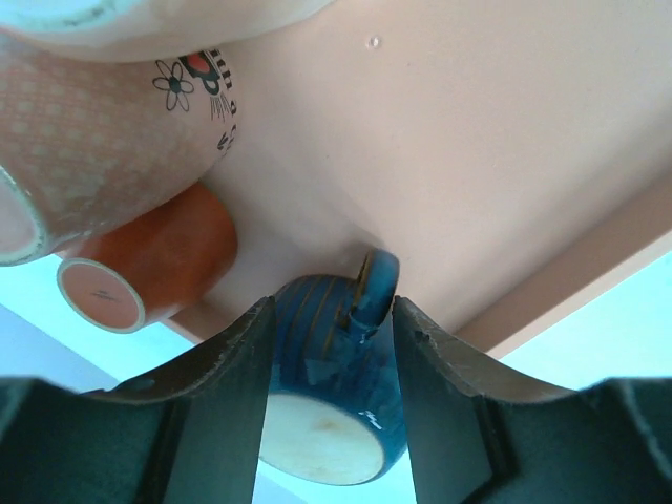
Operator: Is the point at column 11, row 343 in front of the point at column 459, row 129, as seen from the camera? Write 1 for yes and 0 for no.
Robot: 0
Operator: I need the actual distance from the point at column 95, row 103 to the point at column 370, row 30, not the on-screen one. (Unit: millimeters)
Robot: ~86 mm
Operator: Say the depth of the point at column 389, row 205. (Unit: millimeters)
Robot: ~169 mm
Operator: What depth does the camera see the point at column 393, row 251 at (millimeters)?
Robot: ~181 mm
